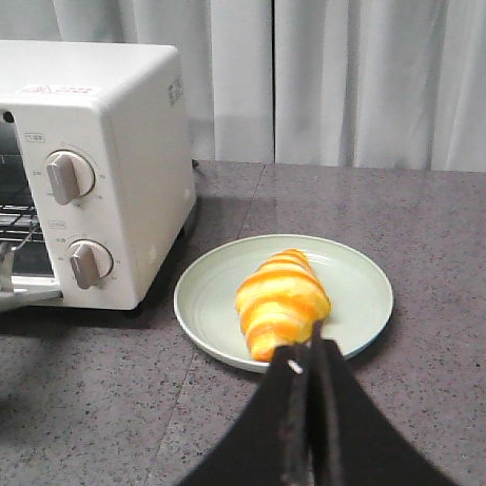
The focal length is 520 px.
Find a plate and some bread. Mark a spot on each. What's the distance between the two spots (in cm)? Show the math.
Plate: pixel (358, 291), depth ≈ 49.9 cm
Bread: pixel (282, 302), depth ≈ 42.8 cm
Gap across the image ≈ 7.2 cm
Depth gap = 49.9 - 42.8 = 7.1 cm
Distance = √(gap across the image² + depth gap²) = √(7.2² + 7.1²) = 10.1 cm
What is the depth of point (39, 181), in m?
0.381
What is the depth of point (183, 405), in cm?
39.0
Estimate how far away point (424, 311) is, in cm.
49.2
